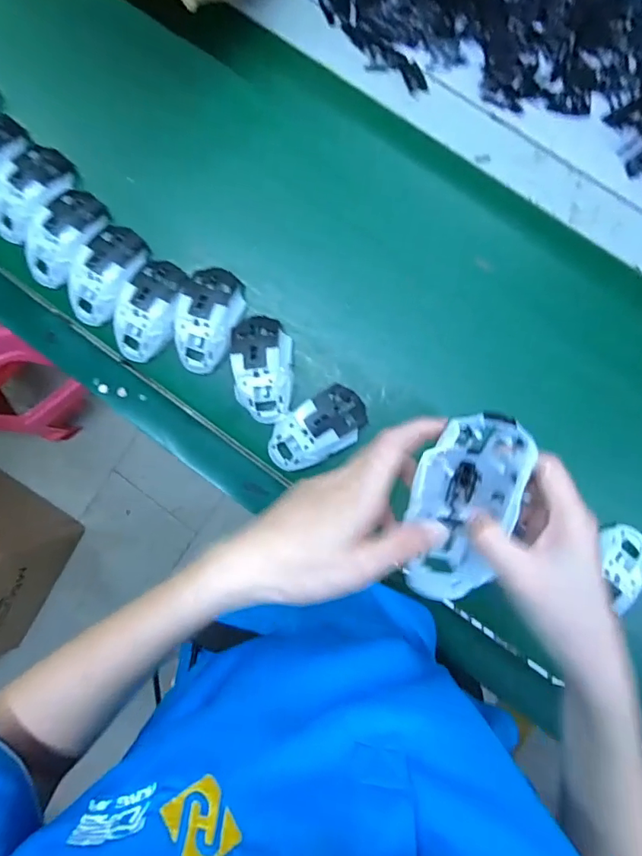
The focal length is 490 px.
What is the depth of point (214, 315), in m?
0.536
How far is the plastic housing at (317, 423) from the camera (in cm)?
54.3
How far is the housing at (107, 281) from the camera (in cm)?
56.4
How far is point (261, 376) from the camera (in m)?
0.528
